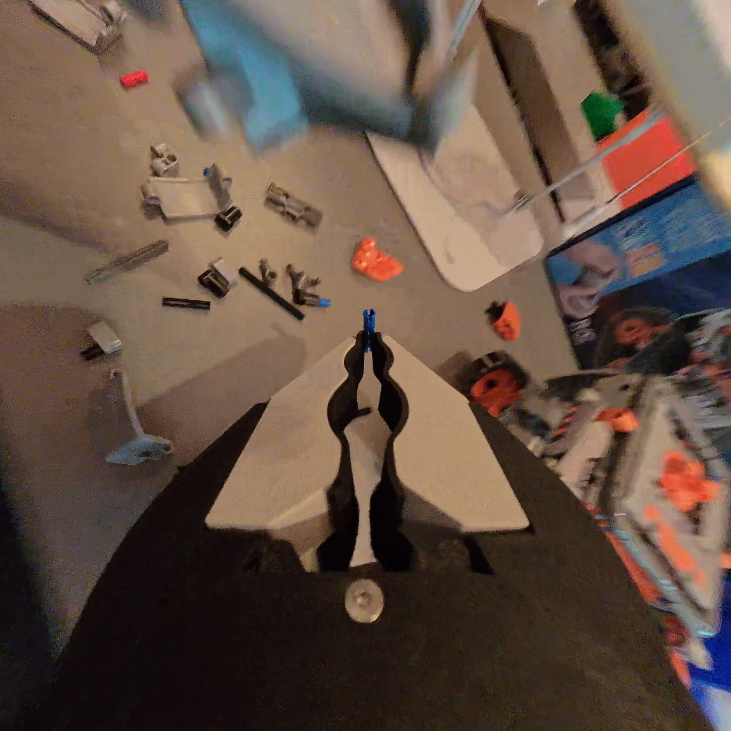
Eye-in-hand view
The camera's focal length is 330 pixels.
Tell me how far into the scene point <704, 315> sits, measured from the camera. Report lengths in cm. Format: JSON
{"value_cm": 25.9}
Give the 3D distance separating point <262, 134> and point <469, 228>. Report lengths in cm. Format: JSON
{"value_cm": 28.4}
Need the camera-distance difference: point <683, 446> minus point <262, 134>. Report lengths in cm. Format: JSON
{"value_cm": 12.2}
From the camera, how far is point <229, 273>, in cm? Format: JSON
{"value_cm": 19.5}
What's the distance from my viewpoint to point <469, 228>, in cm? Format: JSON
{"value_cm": 31.0}
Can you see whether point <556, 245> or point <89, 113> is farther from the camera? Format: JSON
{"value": "point <556, 245>"}
